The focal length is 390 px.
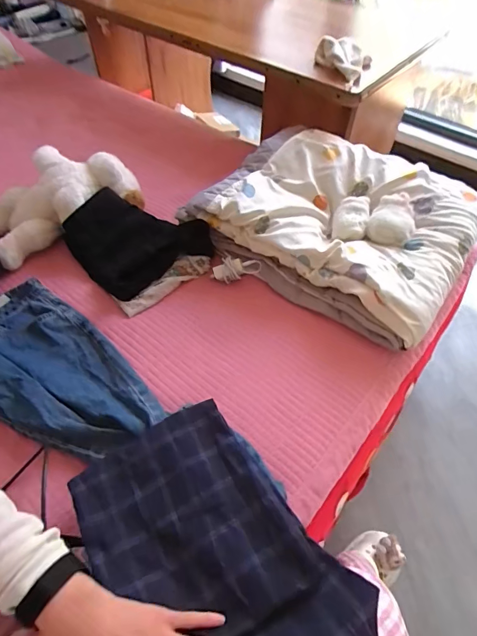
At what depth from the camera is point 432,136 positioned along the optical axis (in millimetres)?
1843

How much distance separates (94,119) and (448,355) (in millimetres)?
1418

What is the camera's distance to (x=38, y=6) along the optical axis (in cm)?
181.1

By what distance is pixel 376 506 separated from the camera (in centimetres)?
100.2

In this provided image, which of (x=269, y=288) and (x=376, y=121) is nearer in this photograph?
(x=269, y=288)

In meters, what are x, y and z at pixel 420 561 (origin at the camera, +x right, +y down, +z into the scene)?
(0.478, 0.639, 1.028)

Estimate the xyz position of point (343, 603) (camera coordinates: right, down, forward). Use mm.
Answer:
(111, 303, 416)

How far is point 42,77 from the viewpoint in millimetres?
1419

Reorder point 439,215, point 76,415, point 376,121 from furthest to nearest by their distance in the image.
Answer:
1. point 376,121
2. point 439,215
3. point 76,415

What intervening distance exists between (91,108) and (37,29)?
3.269 feet

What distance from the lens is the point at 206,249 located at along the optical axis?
835 mm

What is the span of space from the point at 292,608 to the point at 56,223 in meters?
0.845

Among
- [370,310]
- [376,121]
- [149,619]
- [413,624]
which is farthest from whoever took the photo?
[376,121]

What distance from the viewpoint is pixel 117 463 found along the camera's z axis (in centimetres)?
53.0

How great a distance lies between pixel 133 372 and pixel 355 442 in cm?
38.8

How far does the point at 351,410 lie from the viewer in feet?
2.167

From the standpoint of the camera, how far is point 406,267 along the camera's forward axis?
73.6cm

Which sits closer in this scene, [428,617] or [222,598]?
[222,598]

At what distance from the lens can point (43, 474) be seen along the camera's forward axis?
59.0 cm

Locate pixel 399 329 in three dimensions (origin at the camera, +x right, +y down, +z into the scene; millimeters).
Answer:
(284, 21, 693)

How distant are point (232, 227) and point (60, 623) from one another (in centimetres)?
65.9

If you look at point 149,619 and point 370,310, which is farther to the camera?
point 370,310

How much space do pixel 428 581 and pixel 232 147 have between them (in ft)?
4.291
